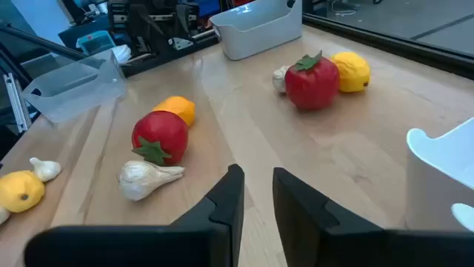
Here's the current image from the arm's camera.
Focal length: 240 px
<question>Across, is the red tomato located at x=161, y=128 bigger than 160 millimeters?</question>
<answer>no</answer>
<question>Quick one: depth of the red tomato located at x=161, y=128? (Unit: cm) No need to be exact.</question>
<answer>28 centimeters or so.</answer>
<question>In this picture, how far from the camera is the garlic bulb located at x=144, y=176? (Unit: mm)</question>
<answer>Roughly 258 millimeters from the viewpoint.</answer>
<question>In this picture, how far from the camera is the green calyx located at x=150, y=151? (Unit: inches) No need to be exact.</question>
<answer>11 inches.</answer>
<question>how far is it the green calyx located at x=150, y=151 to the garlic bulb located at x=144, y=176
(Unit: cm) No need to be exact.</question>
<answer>Straight line: 4 centimeters.</answer>
